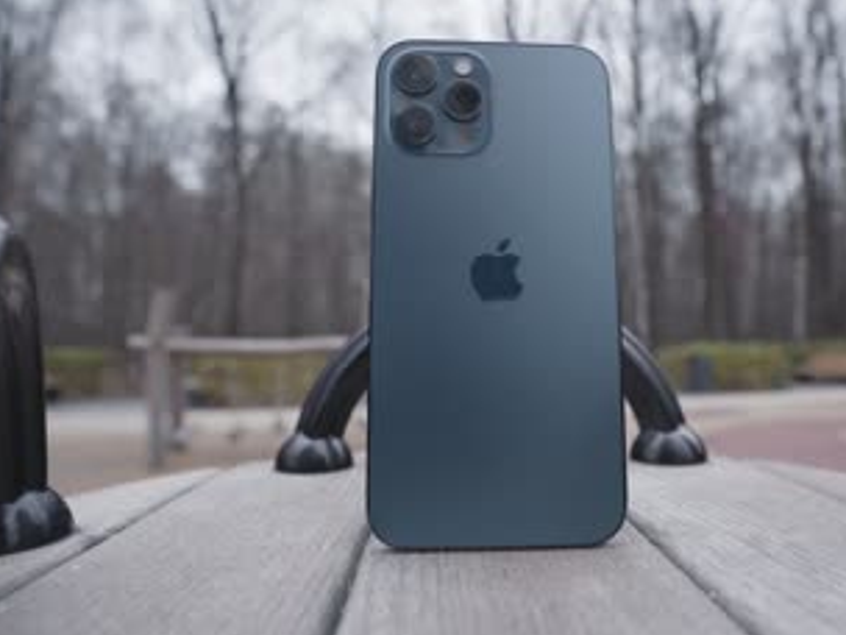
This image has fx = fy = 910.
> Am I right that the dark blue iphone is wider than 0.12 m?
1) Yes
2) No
2)
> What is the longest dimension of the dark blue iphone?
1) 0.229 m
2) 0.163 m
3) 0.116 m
2)
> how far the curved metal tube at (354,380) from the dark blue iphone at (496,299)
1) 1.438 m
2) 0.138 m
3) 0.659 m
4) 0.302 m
2)
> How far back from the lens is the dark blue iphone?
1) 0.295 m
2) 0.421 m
1)
